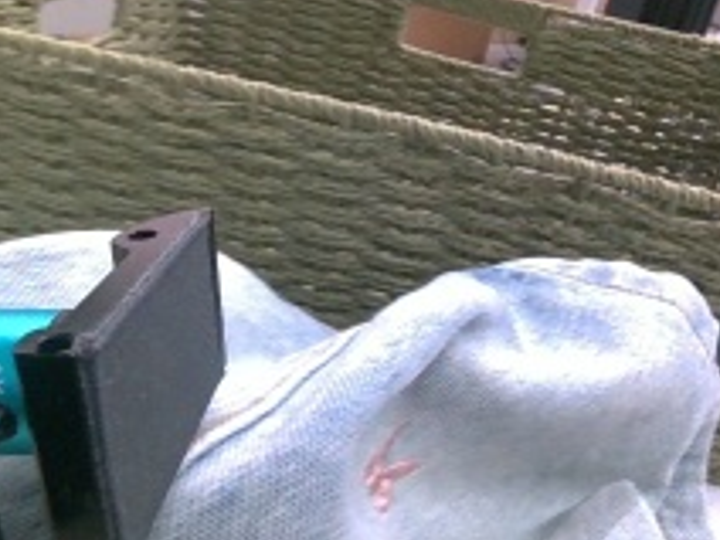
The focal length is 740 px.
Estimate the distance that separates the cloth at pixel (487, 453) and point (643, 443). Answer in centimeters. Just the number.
3.8
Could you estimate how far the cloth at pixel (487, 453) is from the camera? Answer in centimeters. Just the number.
15.3
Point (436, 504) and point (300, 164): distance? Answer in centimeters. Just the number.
14.2
